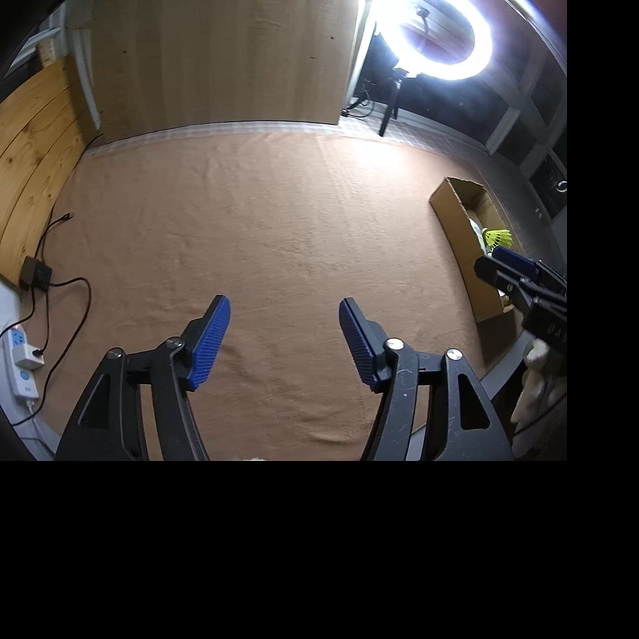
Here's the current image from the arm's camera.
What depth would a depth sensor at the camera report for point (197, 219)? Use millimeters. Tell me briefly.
266 millimetres or so.

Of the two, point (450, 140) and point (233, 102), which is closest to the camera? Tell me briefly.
Closer: point (233, 102)

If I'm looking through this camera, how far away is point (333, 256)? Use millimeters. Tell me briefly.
Depth: 263 millimetres.

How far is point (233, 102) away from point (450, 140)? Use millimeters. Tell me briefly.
approx 756 millimetres

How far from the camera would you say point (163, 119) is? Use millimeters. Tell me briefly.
Close to 350 millimetres.

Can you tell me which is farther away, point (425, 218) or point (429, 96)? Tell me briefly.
Point (429, 96) is farther.

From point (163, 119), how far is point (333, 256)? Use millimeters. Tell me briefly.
Looks like 424 millimetres.

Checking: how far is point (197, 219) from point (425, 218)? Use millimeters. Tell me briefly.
The distance is about 360 millimetres.

